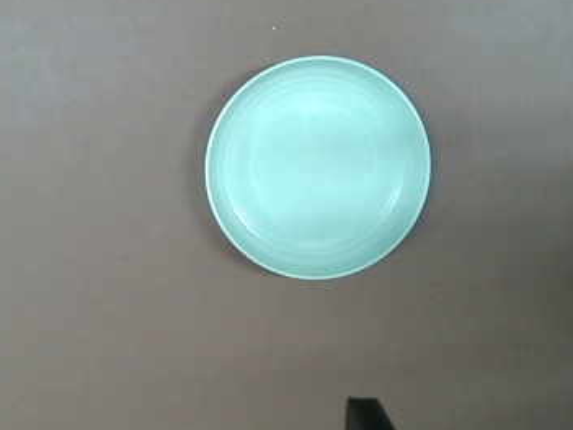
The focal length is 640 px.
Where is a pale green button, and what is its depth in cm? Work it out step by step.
Pixel: (319, 149)
Edge pixels: (206, 167), (430, 167)
Span in pixels = 430 − 206 = 224 px
Physical span ≈ 18.5 cm
Distance from the camera = focal length × physical span ÷ span in pixels = 640 × 18.5 ÷ 224 = 52.9 cm
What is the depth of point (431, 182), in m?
0.540
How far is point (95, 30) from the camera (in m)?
0.533
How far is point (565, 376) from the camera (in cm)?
55.4
